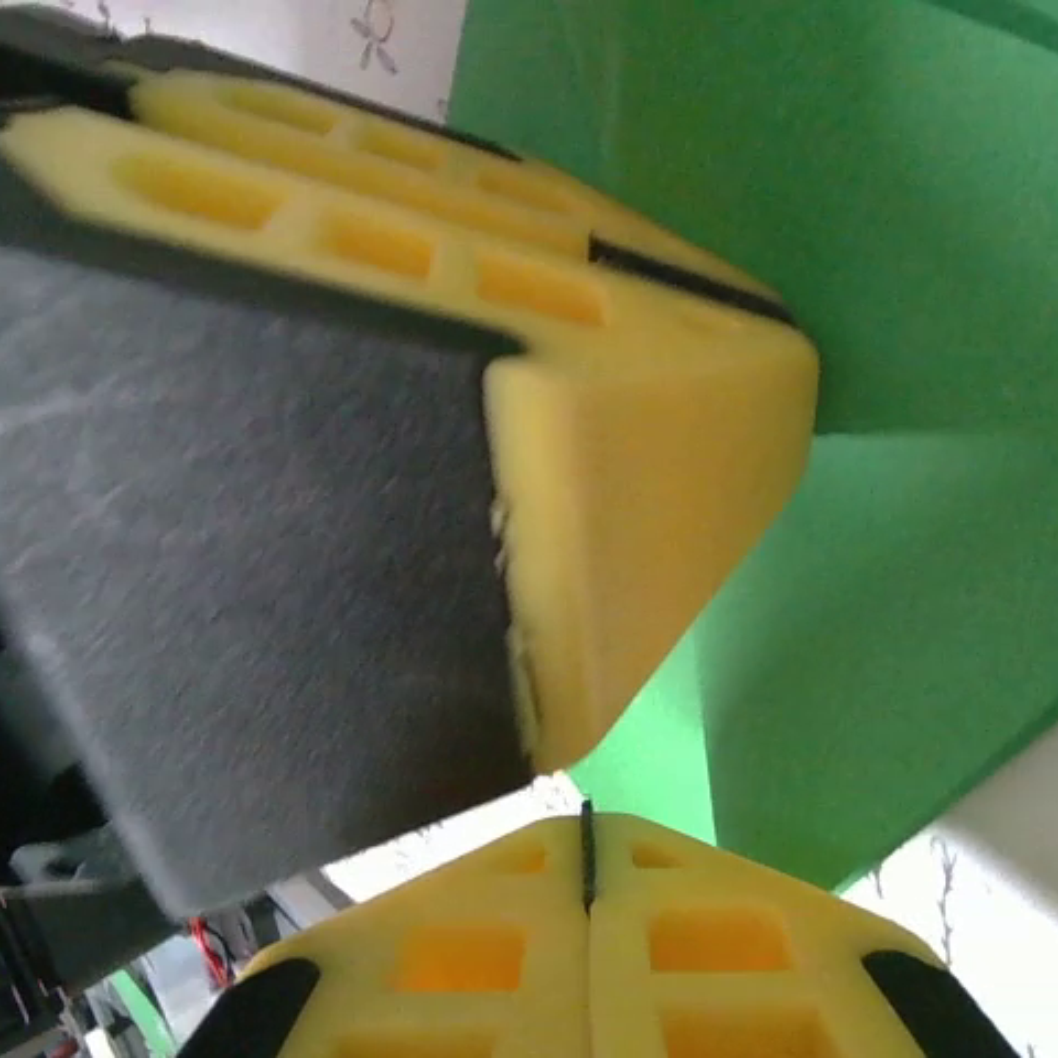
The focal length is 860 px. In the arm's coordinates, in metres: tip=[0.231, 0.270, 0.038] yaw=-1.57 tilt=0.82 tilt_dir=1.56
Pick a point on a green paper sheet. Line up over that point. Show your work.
Green paper sheet: pixel (1019, 247)
Where the gripper would land: (738, 745)
Error right in the picture ≈ 0.024 m
Error up in the picture ≈ 0.063 m
Picture right, in the arm's axes = (cos(yaw), sin(yaw)) = (cos(-1.57), sin(-1.57)) = (0.001, -1.000)
Picture up, in the arm's axes = (-sin(yaw), cos(yaw)) = (1.000, 0.001)
Move = error right · picture right + error up · picture up = 0.024 · (0.001, -1.000) + 0.063 · (1.000, 0.001) = (0.063, -0.024) m
Goal = tip + move = (0.231, 0.270) + (0.063, -0.024) = (0.294, 0.246) m
Length of the move = √(0.063² + (-0.024)²) = 0.067 m
Lined up to begin with (within 0.02 m)? 0.067 ≥ 0.02, so no
